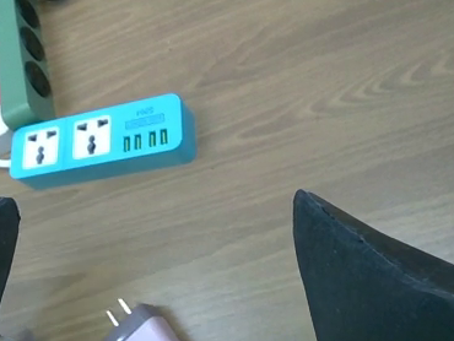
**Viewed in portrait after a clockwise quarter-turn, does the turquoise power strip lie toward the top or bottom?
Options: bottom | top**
top

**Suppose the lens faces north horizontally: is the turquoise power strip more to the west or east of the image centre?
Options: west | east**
west

